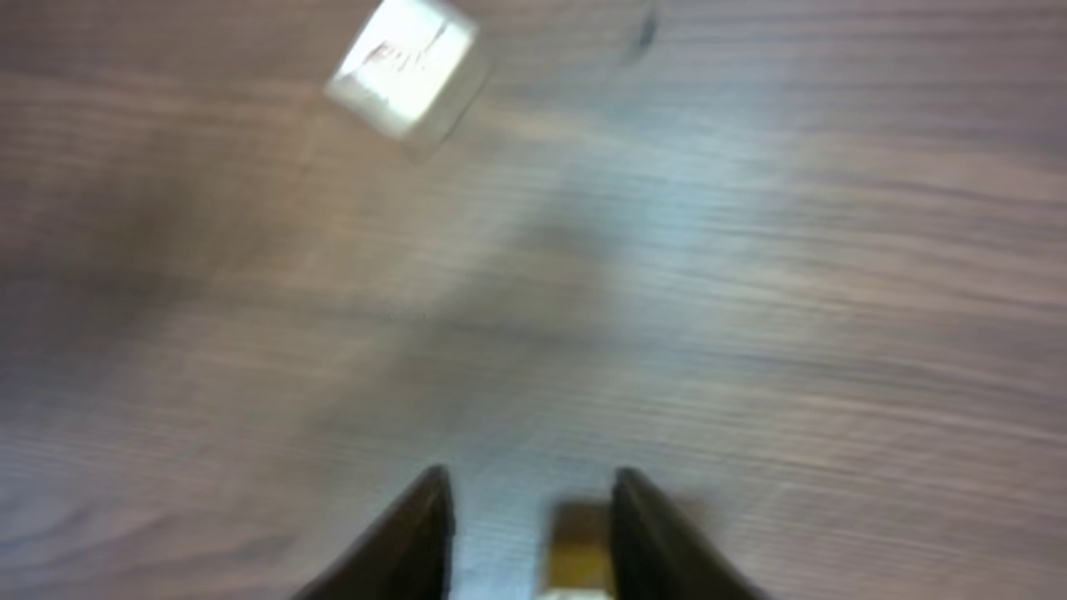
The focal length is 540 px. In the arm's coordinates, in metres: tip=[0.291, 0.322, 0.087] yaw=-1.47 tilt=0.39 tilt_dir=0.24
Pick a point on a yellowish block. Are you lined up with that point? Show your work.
Yellowish block: pixel (579, 542)
Where the gripper would land: (544, 385)
Offset right in the image ≈ 0.012 m
Offset up in the image ≈ -0.056 m
Image right, in the arm's axes = (cos(yaw), sin(yaw)) = (cos(-1.47), sin(-1.47)) = (0.101, -0.995)
Image up, in the arm's axes = (-sin(yaw), cos(yaw)) = (0.995, 0.101)
Move = offset right · image right + offset up · image up = 0.012 · (0.101, -0.995) + (-0.056) · (0.995, 0.101) = (-0.055, -0.018) m
New position = tip + move = (0.291, 0.322) + (-0.055, -0.018) = (0.236, 0.304) m
Distance to move = √((-0.055)² + (-0.018)²) = 0.058 m
Lined up (within 0.02 m)? 0.058 ≥ 0.02, so no
